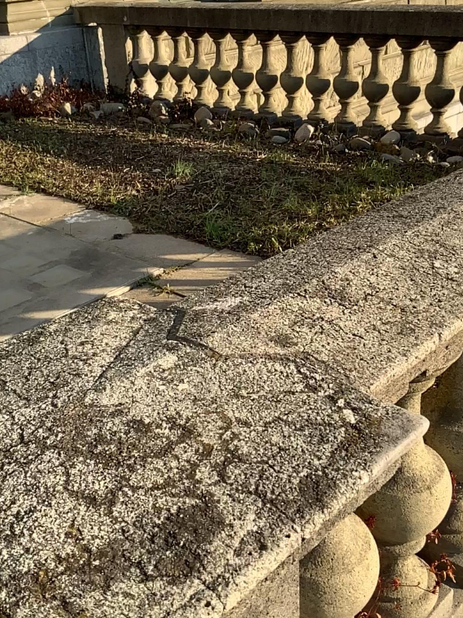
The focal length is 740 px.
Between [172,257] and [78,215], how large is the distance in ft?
3.19

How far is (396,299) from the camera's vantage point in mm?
1013

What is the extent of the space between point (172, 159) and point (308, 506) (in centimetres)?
423

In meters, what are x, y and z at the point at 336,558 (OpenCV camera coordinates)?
(0.17, 0.41, 1.21)

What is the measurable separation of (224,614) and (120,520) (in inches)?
4.9

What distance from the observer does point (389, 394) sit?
34.8 inches

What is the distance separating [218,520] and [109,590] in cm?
11

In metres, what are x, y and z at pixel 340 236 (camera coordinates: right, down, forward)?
(0.17, -0.12, 1.19)

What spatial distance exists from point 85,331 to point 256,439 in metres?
0.32

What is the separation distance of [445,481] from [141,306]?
87 centimetres

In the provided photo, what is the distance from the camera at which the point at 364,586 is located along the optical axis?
1343 millimetres

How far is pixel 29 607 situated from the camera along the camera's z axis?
1.85 ft

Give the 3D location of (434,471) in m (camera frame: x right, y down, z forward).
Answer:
(0.41, 0.33, 1.50)

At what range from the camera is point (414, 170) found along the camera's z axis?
14.2 ft

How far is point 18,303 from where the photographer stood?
9.71ft

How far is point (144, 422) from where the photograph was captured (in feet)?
2.51

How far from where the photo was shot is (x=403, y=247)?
1.16 metres

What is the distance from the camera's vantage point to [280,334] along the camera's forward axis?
0.93 metres
